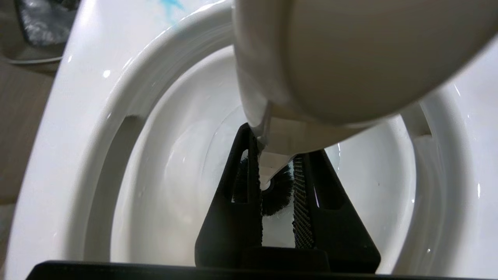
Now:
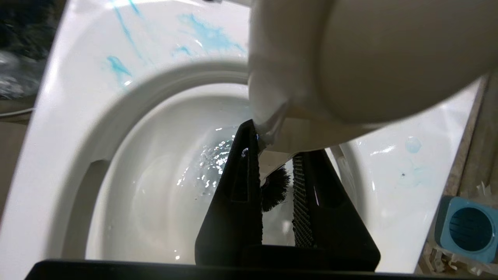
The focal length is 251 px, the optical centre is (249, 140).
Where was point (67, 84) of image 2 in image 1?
[106, 17]
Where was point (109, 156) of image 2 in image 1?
[145, 113]
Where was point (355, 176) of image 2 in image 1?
[448, 161]
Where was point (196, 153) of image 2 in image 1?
[235, 122]
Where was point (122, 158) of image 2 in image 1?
[158, 117]
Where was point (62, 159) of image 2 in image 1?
[95, 107]
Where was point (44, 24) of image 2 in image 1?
out of view
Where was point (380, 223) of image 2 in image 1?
[480, 223]
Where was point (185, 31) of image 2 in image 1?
out of view
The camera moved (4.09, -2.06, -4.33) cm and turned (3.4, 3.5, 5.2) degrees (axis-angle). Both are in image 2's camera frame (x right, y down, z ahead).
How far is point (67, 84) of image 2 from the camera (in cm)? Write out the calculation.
Same point in image 1: (106, 17)
Lens distortion: small
Corrected for the turn = (106, 17) rotated by (-3.4, -3.5, -5.2) degrees = (79, 45)
Parallax in y = 45 − 84 = -39 px
Pixels from centre = 45 − 140 = -95 px
Depth = (focal length × move down − pixels from centre × move ahead) ÷ parallax = (251 × (-2.06) − (-95) × (-4.33)) ÷ (-39) = (-517.06 − 411.35) ÷ (-39) = -928.41 ÷ (-39) = 23.8 cm
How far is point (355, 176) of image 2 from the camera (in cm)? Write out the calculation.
Same point in image 1: (448, 161)
Lens distortion: small
Corrected for the turn = (448, 161) rotated by (-3.4, -3.5, -5.2) degrees = (427, 158)
Parallax in x = 427 − 355 = 72 px
Pixels from centre = 427 − 249 = 178 px
Depth = (focal length × move right − pixels from centre × move ahead) ÷ parallax = (251 × 4.09 − 178 × (-4.33)) ÷ 72 = (1026.59 − (-770.74)) ÷ 72 = 1797.33 ÷ 72 = 25.0 cm
